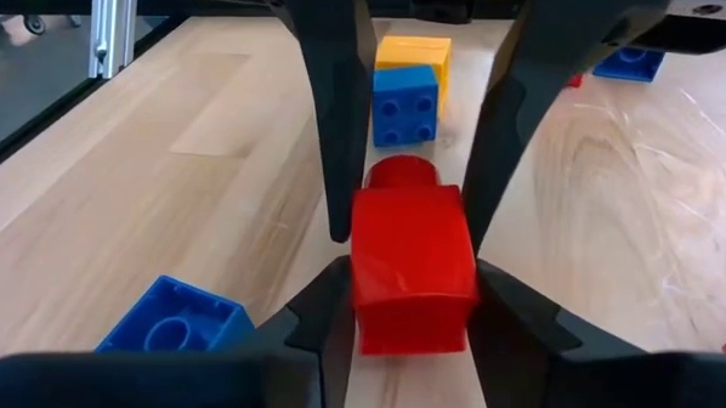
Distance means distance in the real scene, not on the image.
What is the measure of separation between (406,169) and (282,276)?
6.4 centimetres

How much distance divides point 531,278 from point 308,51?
0.349 ft

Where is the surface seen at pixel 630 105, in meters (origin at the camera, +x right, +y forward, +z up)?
(0.146, 0.209, 0.054)

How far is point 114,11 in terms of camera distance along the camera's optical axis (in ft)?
0.918

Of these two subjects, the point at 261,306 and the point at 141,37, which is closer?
the point at 261,306

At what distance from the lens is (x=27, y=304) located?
15.1 centimetres

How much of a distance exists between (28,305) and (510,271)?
18.1 centimetres

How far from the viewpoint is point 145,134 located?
0.227 m

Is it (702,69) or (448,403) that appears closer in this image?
(448,403)

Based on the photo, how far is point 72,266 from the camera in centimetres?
16.2

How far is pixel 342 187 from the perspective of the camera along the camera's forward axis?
11.2cm

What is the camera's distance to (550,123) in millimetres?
204

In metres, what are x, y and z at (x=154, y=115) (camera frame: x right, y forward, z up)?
(-0.126, 0.241, 0.053)

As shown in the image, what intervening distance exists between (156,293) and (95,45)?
9.69 inches

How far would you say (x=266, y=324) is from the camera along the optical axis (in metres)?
0.068

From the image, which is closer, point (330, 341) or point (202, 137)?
point (330, 341)

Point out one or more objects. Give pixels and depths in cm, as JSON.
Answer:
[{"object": "blue block", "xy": [406, 106], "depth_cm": 18.3}, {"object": "yellow block", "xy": [410, 54], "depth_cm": 20.1}]

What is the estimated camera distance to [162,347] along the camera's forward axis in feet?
0.373
